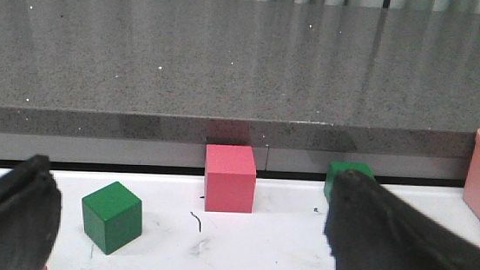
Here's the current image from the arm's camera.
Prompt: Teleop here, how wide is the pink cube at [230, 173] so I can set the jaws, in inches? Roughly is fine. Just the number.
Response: 2

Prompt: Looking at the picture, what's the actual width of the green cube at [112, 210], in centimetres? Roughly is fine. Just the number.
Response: 7

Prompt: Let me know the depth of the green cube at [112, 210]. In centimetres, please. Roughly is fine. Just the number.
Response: 45

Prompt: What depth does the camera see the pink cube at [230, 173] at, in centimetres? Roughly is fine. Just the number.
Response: 51

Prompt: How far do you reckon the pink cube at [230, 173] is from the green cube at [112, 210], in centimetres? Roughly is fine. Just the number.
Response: 14

